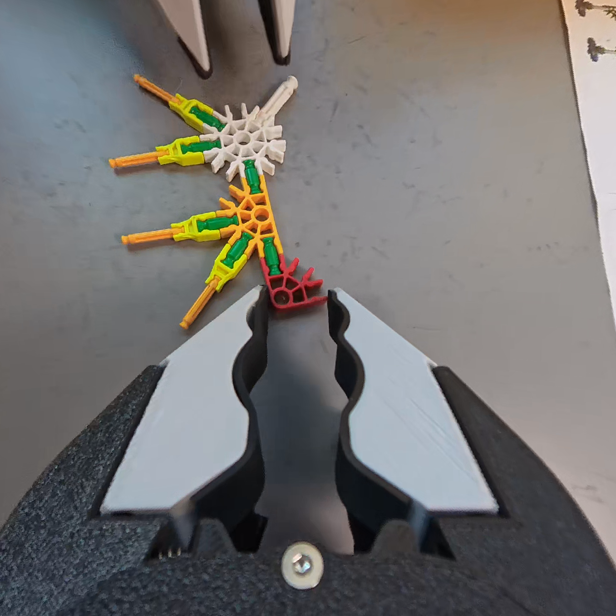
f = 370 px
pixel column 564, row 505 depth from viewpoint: 62 millimeters
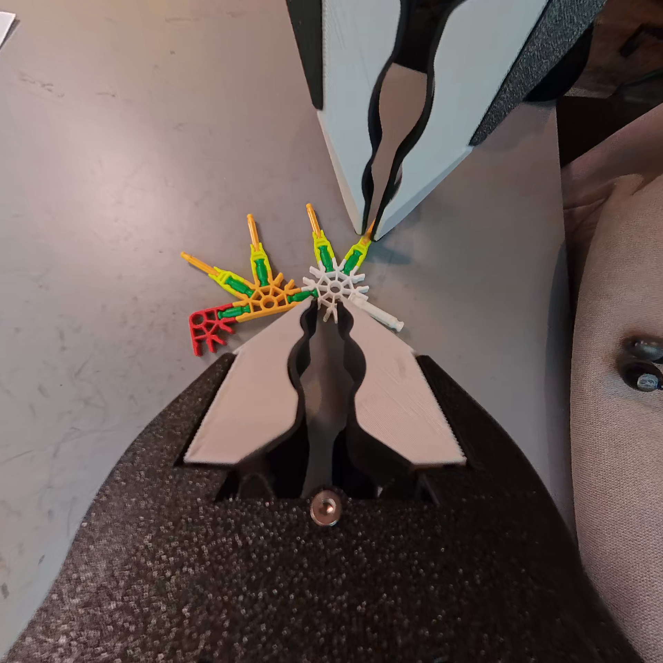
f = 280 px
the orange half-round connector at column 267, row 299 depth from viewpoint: 155 millimeters
